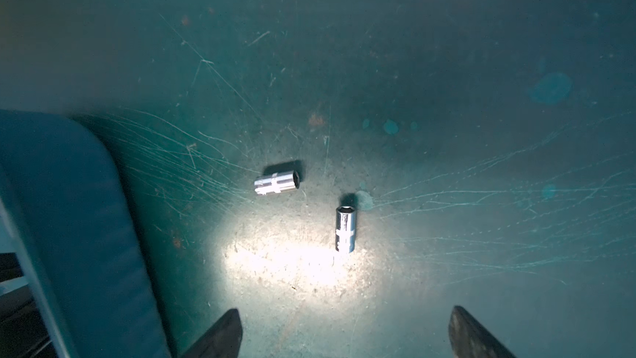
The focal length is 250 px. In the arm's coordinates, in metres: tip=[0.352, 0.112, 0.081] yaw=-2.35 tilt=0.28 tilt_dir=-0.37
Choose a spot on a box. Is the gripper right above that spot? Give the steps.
Box: pixel (84, 227)
Spot straight below the gripper: (352, 254)
Offset right in the image ≈ -0.151 m
Offset up in the image ≈ 0.021 m
Image right, in the arm's axes = (cos(yaw), sin(yaw)) = (cos(-2.35), sin(-2.35)) = (-0.703, -0.711)
Image up, in the arm's axes = (-sin(yaw), cos(yaw)) = (0.711, -0.703)
Move = offset right * image right + offset up * image up = -0.151 * (-0.703, -0.711) + 0.021 * (0.711, -0.703) = (0.121, 0.093) m
New position = tip + move = (0.352, 0.112) + (0.121, 0.093) = (0.473, 0.205) m
Distance to move = sqrt(0.121^2 + 0.093^2) = 0.153 m
Lined up (within 0.02 m)? 0.153 >= 0.02, so no
